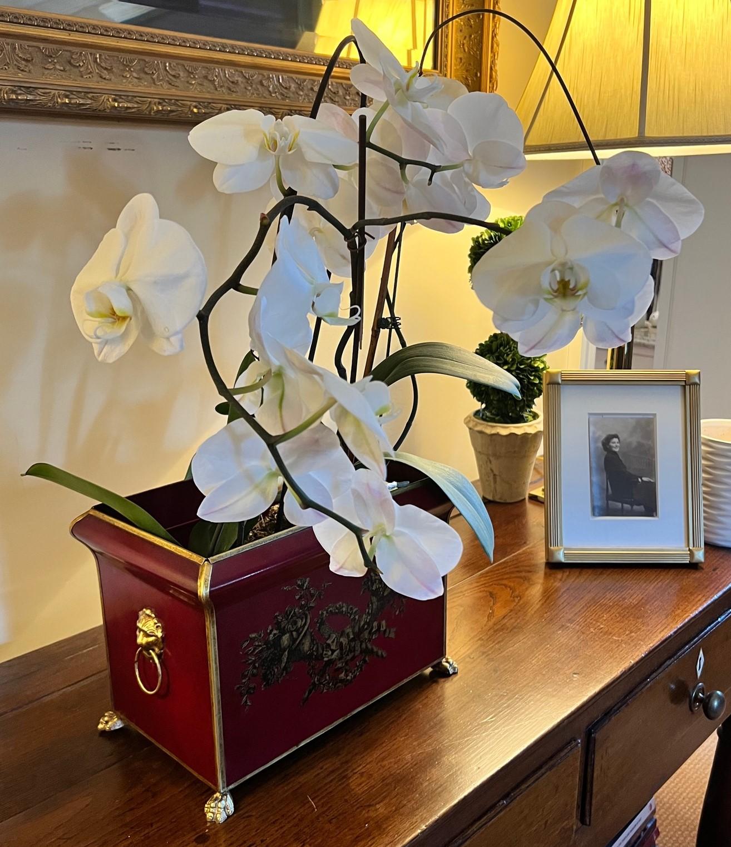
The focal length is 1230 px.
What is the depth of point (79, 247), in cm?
96.9
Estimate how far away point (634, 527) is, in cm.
111.2
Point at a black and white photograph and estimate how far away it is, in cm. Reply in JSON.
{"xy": [622, 465], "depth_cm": 111.9}
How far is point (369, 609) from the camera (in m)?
0.857
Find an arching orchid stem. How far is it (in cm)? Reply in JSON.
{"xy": [536, 44], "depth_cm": 101.1}
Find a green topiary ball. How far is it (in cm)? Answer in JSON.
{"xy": [522, 372], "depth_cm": 118.1}
